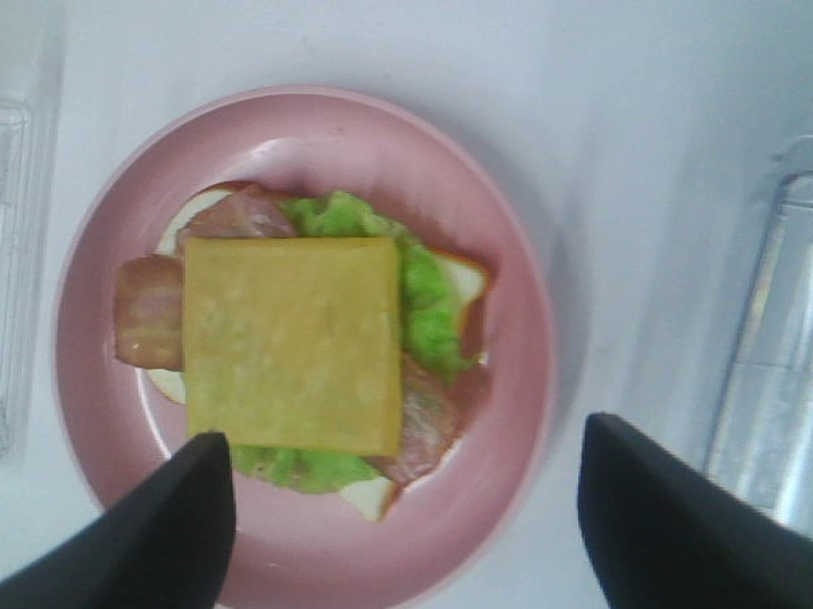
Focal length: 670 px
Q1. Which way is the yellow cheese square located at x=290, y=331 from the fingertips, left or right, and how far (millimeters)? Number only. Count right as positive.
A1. -36

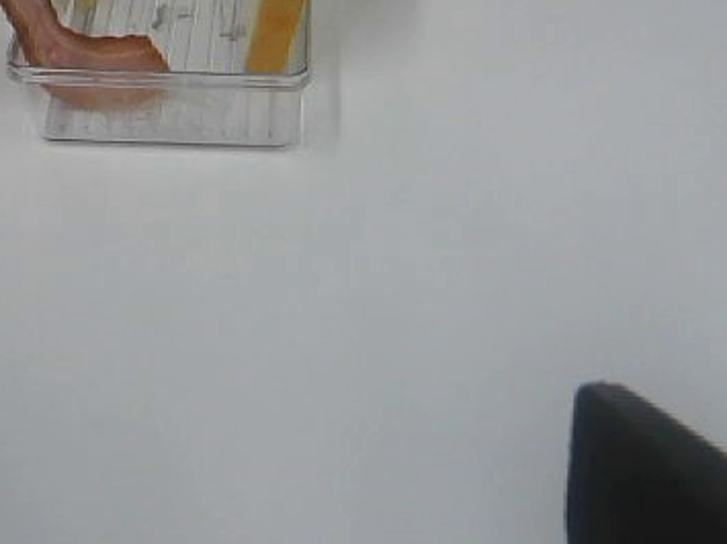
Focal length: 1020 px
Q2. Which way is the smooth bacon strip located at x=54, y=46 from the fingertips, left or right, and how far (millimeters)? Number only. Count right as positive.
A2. -80

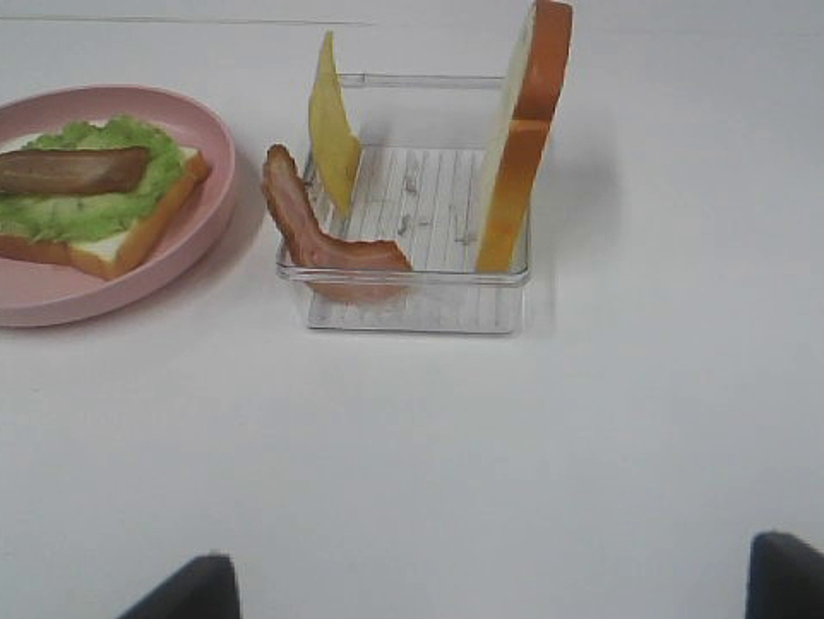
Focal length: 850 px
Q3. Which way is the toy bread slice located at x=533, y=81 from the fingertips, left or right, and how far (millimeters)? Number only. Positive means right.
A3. 32

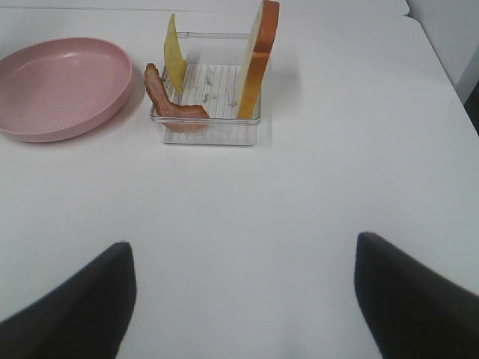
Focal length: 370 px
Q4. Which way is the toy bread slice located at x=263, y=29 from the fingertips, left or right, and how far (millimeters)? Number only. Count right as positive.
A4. 33

